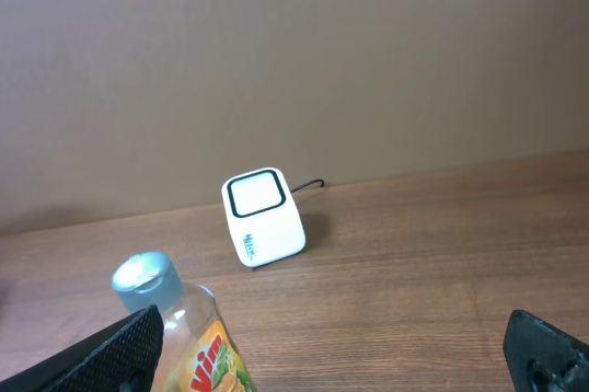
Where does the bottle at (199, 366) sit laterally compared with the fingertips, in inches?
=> Left 3.1 in.
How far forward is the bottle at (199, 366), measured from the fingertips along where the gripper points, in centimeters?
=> ~7.4 cm.
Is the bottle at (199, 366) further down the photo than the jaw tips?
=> Yes.
